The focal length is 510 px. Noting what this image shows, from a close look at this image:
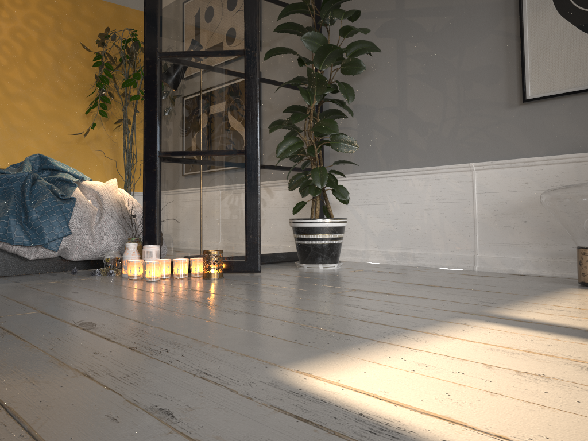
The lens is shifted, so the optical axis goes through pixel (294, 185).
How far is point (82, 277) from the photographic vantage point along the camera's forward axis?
2688 millimetres

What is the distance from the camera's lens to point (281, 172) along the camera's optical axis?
11.3 feet

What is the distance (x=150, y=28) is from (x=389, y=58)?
59.1 inches

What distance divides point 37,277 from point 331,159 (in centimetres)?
202

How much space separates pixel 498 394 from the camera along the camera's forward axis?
867 mm

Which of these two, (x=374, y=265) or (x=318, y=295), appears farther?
(x=374, y=265)

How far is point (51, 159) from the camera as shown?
333 centimetres

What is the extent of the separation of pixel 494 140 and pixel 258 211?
1347 mm

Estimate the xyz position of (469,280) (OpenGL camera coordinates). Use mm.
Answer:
(820, -441, -2366)

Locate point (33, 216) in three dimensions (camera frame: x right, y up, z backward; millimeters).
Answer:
(-1400, -164, -2732)

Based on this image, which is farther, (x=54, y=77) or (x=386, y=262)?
(x=54, y=77)

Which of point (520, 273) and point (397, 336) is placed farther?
point (520, 273)

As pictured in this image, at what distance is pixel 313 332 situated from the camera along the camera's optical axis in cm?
135

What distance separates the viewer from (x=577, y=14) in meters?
2.46

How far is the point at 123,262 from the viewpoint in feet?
8.69

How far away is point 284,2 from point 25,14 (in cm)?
286

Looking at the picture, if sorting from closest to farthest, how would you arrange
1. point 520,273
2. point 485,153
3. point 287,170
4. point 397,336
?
1. point 397,336
2. point 520,273
3. point 485,153
4. point 287,170

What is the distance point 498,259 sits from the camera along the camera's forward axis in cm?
272

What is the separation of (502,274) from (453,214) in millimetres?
469

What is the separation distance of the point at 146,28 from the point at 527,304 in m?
2.34

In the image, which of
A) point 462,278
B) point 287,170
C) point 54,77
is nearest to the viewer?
point 462,278

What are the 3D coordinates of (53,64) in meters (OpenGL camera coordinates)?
(-2.38, 1.20, -5.03)

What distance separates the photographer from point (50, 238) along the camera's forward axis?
273 centimetres
